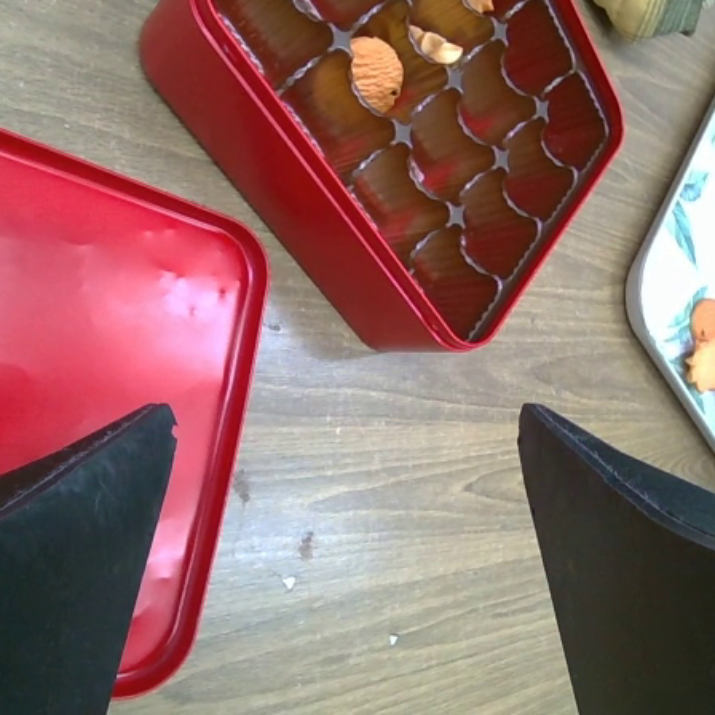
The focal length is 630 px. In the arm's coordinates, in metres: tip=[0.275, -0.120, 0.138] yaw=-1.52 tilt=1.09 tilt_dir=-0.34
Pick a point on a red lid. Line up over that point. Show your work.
Red lid: pixel (15, 316)
Going straight down, the gripper lands at: (169, 408)
Offset right in the picture ≈ -0.055 m
Offset up in the picture ≈ 0.033 m
Picture right, in the arm's axes = (cos(yaw), sin(yaw)) = (cos(-1.52), sin(-1.52)) = (0.051, -0.999)
Picture up, in the arm's axes = (-sin(yaw), cos(yaw)) = (0.999, 0.051)
Move = offset right × picture right + offset up × picture up = -0.055 × (0.051, -0.999) + 0.033 × (0.999, 0.051) = (0.030, 0.057) m
Target = tip + move = (0.275, -0.120) + (0.030, 0.057) = (0.305, -0.063) m
Distance to move = √(0.030² + 0.057²) = 0.064 m
Lined up already (within 0.02 m)? 0.064 ≥ 0.02, so no
